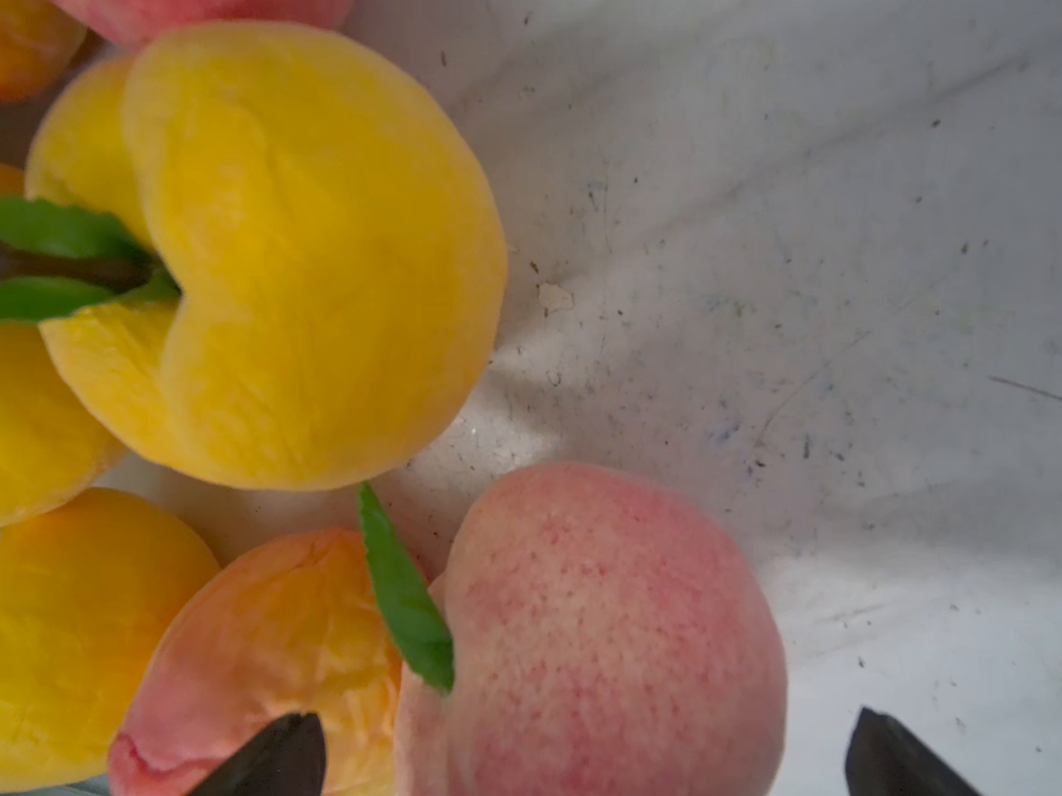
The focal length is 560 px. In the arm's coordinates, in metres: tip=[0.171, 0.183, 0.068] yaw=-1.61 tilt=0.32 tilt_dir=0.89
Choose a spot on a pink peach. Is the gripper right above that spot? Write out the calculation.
Pink peach: pixel (613, 619)
Spot straight below the gripper: (591, 745)
Gap right in the picture: about 0.005 m
Gap up in the picture: about 0.027 m
Picture right, in the arm's axes = (cos(yaw), sin(yaw)) = (cos(-1.61), sin(-1.61)) = (-0.039, -0.999)
Picture up, in the arm's axes = (-sin(yaw), cos(yaw)) = (0.999, -0.039)
Move = gap right * picture right + gap up * picture up = 0.005 * (-0.039, -0.999) + 0.027 * (0.999, -0.039) = (0.027, -0.006) m
Target = tip + move = (0.171, 0.183) + (0.027, -0.006) = (0.198, 0.177) m
Length of the move = sqrt(0.027^2 + (-0.006)^2) = 0.028 m
Lined up (within 0.02 m)? 0.028 >= 0.02, so no
